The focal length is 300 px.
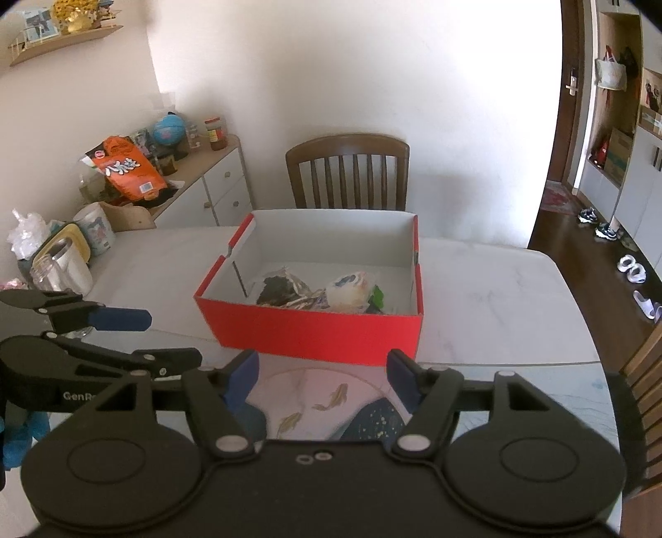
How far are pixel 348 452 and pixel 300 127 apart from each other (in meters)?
1.21

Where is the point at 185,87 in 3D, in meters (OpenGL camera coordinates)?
(-0.584, 0.819, -1.006)

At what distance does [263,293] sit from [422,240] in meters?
0.33

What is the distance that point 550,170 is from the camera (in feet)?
7.26

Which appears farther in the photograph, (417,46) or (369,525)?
(417,46)

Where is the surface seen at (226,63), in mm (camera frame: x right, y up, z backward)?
(-380, 844, -922)

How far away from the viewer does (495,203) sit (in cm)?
111.3

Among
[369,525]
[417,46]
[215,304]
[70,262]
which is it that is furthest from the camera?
[417,46]

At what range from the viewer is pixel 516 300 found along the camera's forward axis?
43.9cm

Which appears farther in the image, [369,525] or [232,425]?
[232,425]

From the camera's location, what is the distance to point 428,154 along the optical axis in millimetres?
1052

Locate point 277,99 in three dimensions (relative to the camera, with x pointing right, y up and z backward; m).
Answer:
(-0.181, 0.696, -1.012)

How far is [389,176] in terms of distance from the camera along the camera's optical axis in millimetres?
1113

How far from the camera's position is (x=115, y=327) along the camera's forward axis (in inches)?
7.86

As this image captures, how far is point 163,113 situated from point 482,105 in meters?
1.29

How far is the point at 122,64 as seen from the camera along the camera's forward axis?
770 millimetres

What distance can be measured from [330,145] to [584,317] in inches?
62.14

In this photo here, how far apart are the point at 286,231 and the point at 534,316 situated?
0.44 metres

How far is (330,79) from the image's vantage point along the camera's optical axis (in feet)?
3.04

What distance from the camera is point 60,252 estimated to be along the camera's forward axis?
1.571 feet

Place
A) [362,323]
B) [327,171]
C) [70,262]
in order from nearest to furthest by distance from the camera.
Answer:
1. [362,323]
2. [70,262]
3. [327,171]

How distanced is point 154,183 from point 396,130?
844 millimetres

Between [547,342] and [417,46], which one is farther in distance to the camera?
[417,46]
